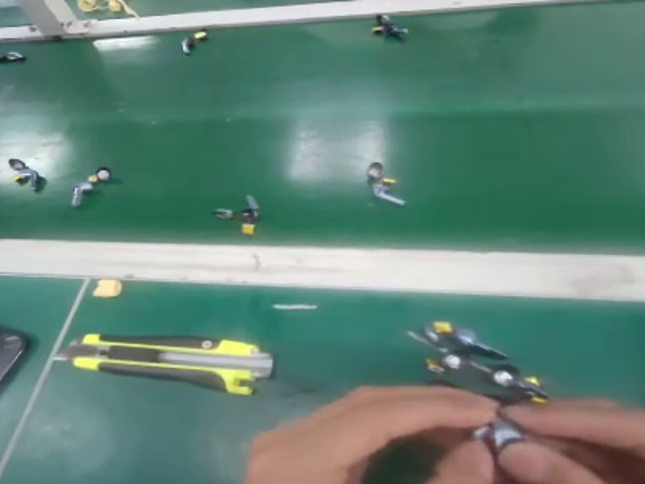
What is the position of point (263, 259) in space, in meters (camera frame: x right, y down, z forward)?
(-0.046, 0.016, 0.382)

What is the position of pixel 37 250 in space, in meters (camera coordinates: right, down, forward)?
(-0.246, 0.009, 0.412)

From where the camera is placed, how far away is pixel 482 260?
1.201 ft

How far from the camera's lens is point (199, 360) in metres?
0.328

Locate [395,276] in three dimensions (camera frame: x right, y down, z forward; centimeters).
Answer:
(5.1, 3.0, 36.4)

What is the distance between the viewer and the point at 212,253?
1.280ft

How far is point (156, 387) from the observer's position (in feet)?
1.073

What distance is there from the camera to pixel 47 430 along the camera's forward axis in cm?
32.6

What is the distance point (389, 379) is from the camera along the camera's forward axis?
32.5 centimetres

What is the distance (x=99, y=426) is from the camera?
1.066ft

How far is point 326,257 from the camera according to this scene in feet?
1.246

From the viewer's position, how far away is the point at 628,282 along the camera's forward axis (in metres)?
0.349
